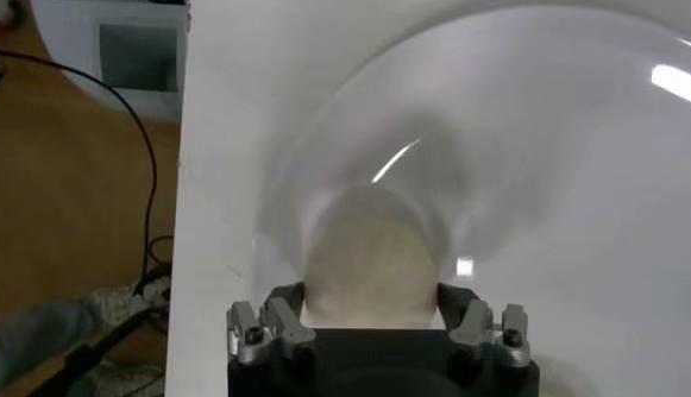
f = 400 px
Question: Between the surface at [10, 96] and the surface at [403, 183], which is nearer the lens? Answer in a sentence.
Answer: Pretty sure it's the surface at [403, 183].

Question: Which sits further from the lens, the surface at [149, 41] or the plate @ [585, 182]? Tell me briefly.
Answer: The surface at [149, 41], by depth.

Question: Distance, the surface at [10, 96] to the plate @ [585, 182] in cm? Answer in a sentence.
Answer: The distance is about 143.9 cm.

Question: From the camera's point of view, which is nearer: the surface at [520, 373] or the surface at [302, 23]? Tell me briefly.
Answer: the surface at [520, 373]

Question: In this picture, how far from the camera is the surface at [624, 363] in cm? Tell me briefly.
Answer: Somewhere near 23.6 cm.

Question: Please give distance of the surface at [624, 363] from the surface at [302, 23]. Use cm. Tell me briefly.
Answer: Somewhere around 29.0 cm.

